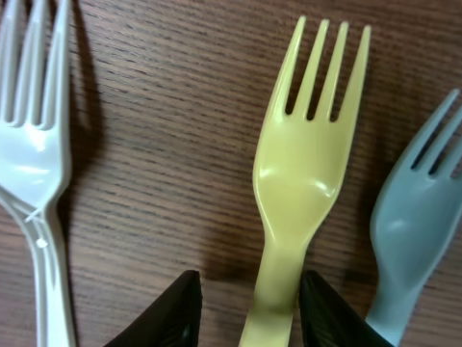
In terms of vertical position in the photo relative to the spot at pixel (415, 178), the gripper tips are further down.
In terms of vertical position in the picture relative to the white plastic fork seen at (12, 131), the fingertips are further down.
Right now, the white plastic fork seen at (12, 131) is 3.1 in from the gripper tips.
